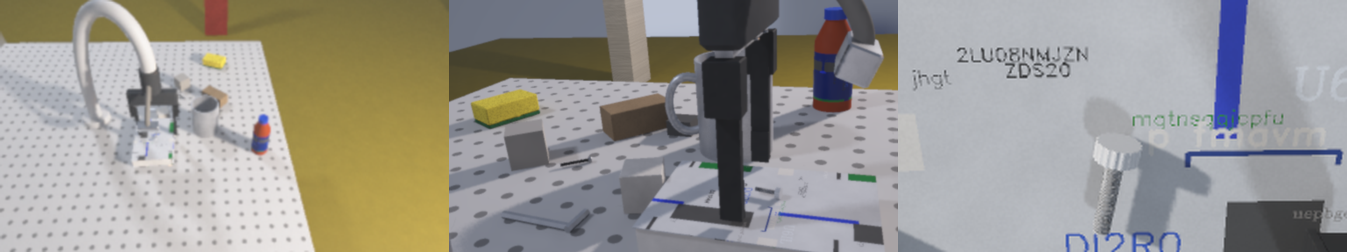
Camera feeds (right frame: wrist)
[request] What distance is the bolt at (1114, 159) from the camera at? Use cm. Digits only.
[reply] 10.4
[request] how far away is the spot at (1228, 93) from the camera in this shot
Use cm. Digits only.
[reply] 10.9
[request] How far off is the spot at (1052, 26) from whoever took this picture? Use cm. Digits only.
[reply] 10.3
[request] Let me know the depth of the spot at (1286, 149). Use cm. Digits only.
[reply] 11.4
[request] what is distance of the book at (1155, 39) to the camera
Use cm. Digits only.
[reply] 10.4
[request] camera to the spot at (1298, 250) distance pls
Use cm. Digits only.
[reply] 12.4
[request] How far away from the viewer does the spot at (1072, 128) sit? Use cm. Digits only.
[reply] 11.2
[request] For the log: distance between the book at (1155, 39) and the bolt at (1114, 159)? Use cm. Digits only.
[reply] 2.5
